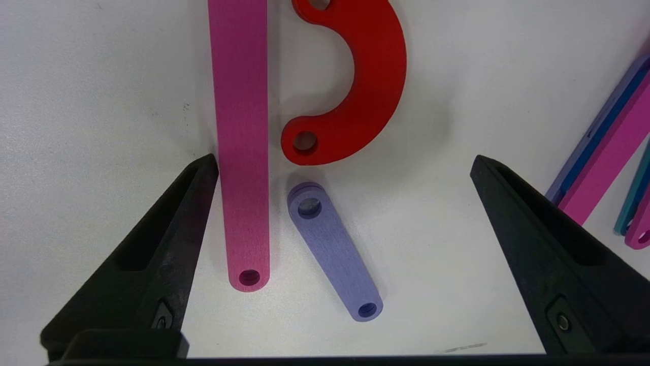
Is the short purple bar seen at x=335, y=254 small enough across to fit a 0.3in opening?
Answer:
no
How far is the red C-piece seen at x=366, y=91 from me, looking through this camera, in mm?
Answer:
~124mm
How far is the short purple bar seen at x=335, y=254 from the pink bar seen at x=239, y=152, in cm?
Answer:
~6.6cm
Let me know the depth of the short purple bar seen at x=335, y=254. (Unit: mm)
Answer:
~152mm
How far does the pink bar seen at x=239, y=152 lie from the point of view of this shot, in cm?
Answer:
~11.9cm
